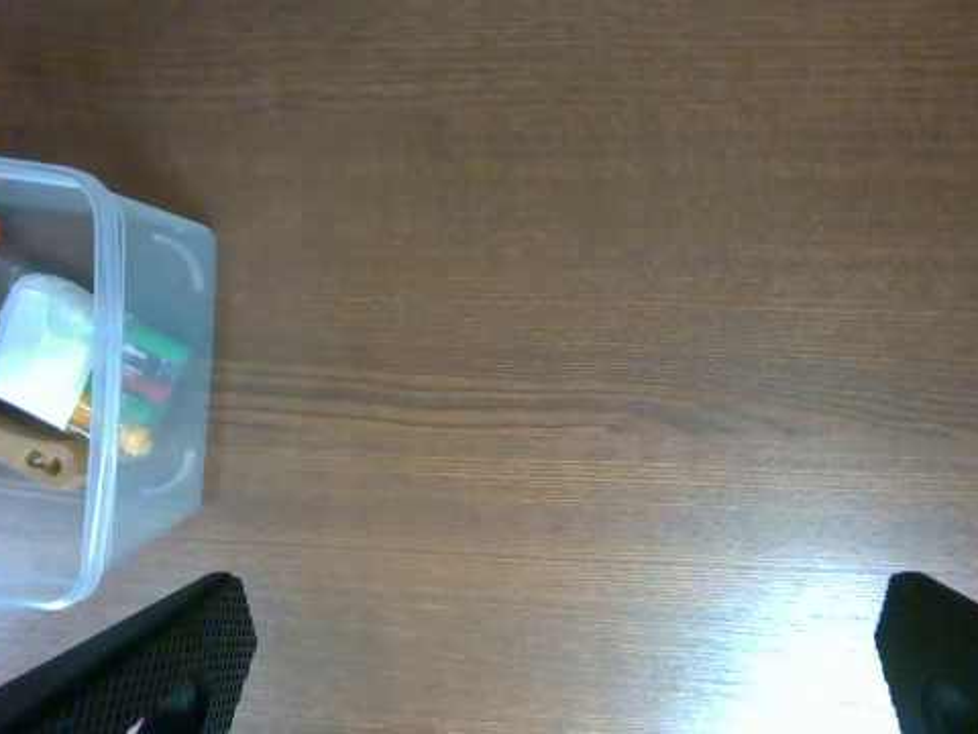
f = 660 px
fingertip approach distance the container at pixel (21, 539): 23 cm
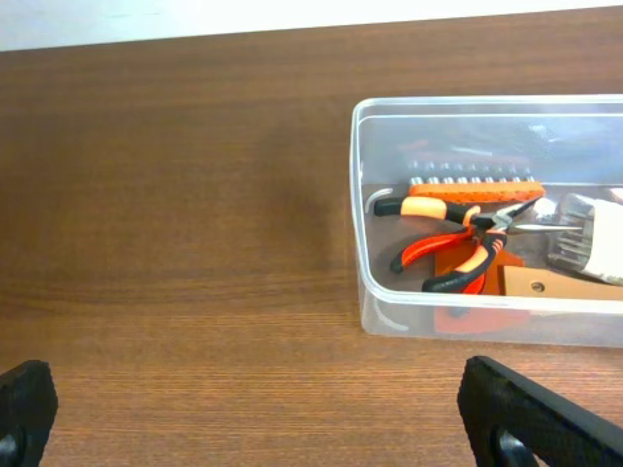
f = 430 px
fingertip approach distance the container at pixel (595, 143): 30 cm
